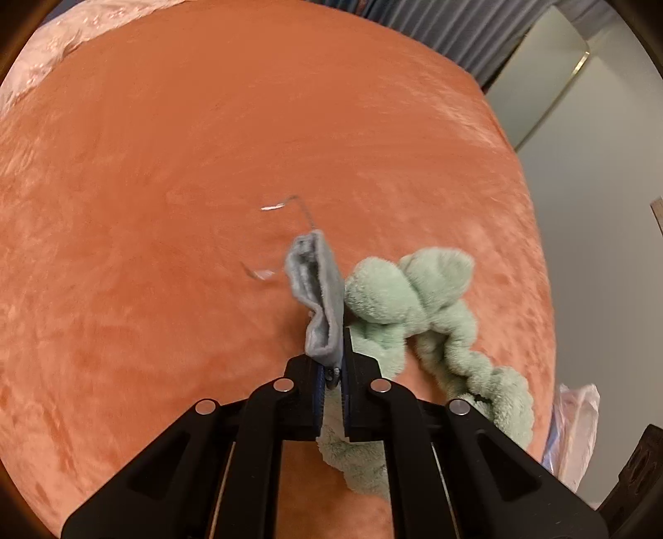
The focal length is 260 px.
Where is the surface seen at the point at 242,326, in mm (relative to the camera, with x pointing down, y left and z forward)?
(40, 64, 171)

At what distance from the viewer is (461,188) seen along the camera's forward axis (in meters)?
0.323

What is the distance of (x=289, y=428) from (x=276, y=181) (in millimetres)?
213

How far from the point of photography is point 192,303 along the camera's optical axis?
0.164 m

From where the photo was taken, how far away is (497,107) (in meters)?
1.265

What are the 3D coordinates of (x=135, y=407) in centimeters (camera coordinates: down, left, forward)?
(9.8, 13.9, 11.9)

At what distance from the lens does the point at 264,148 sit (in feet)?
0.789

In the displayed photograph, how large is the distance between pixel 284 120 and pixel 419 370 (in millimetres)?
304

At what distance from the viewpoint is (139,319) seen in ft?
0.476

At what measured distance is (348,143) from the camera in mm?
282

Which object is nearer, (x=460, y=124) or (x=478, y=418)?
(x=478, y=418)

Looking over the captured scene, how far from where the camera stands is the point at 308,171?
0.802 ft

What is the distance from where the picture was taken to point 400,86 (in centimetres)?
41.7

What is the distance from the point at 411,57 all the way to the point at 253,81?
0.614 metres

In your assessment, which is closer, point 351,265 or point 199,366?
point 199,366

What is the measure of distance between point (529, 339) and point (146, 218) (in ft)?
1.504

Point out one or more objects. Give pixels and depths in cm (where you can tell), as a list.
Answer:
- pink lace bedspread (49, 49)
- orange bed cover (165, 165): 19.7 cm
- clear plastic bag (576, 427)
- small grey cloth (316, 294)

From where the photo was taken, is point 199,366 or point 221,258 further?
point 221,258
